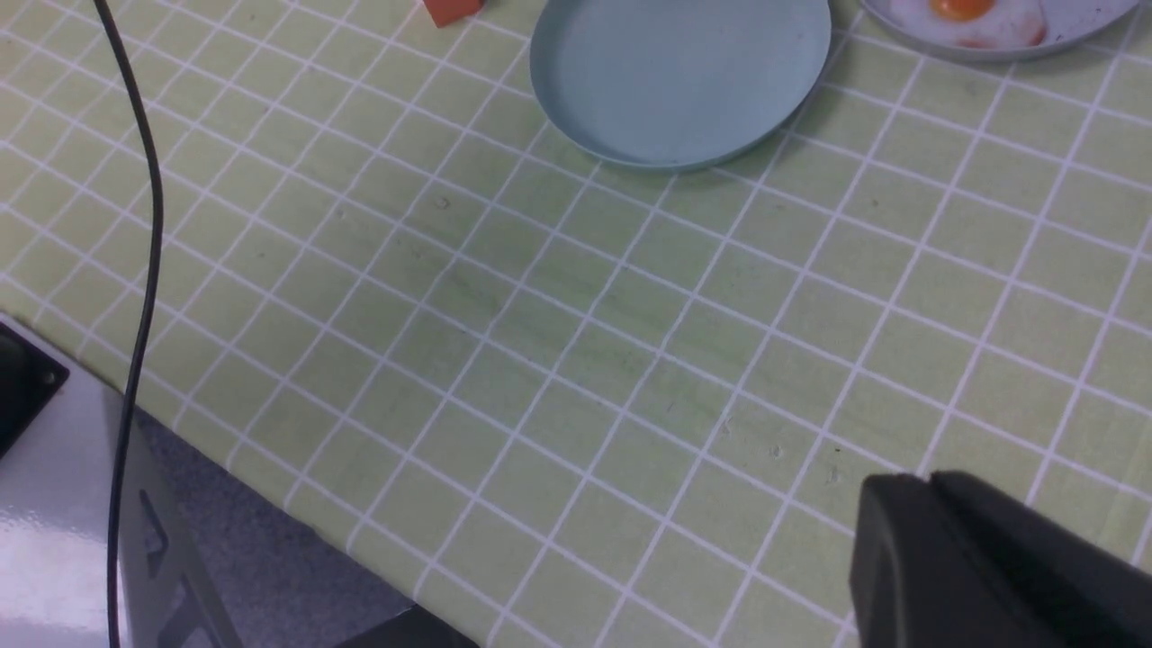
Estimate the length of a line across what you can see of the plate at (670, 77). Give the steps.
True size ≈ 17.5 cm
Opposite edges: (533, 85), (813, 85)
Size in pixels = 813 - 533 = 280 px
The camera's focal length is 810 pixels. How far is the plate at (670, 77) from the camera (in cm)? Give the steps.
Depth = focal length * true size / size in pixels = 810 * 17.5 / 280 = 50.6 cm
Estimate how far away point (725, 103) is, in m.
0.505
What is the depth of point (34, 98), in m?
0.644
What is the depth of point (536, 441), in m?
0.448
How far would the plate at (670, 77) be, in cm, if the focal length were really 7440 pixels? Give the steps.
Depth = focal length * true size / size in pixels = 7440 * 17.5 / 280 = 465.0 cm
